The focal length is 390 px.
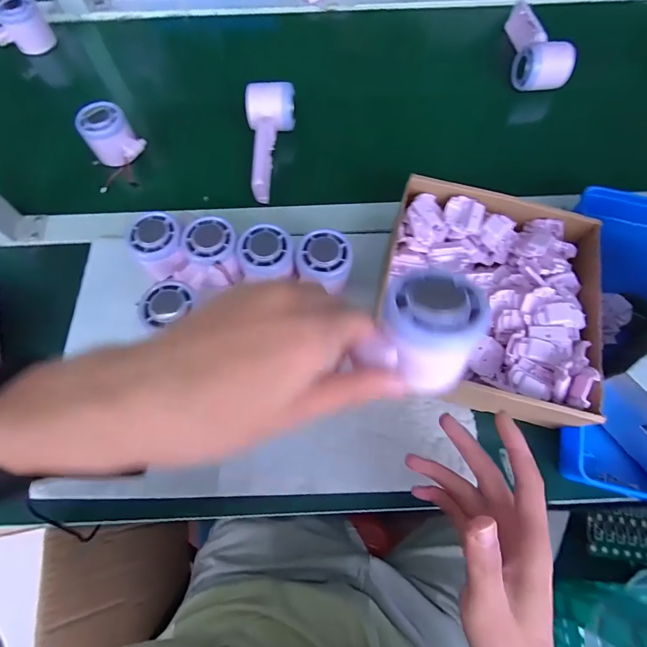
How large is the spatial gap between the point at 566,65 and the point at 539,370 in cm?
45.6

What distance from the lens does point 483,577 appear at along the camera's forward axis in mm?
213

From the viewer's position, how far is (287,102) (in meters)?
0.487

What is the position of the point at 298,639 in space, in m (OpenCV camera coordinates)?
(-0.024, 0.307, 0.380)

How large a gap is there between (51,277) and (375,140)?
1.246 m

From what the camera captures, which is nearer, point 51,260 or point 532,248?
point 532,248

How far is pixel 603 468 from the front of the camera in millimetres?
358

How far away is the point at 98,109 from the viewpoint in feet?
1.531

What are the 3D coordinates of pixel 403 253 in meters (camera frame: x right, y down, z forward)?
(0.083, -0.072, 0.400)

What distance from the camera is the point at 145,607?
0.470 metres

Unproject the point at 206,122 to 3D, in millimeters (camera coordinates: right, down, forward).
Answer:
(-255, -439, 835)

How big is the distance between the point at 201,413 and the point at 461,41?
1.334 metres

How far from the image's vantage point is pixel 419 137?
4.381 ft

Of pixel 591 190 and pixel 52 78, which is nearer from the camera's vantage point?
pixel 591 190

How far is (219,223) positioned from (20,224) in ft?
0.882

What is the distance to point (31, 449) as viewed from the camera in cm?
15.9

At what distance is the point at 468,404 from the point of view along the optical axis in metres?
0.377

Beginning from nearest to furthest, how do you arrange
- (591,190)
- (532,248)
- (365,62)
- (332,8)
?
1. (532,248)
2. (591,190)
3. (332,8)
4. (365,62)

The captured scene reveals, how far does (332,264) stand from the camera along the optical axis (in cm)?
37.4

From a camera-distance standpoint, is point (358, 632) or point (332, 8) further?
point (332, 8)

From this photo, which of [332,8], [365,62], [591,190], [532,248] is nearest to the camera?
[532,248]

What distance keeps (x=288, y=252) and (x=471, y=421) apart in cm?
24.0

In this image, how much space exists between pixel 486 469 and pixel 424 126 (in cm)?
129.4
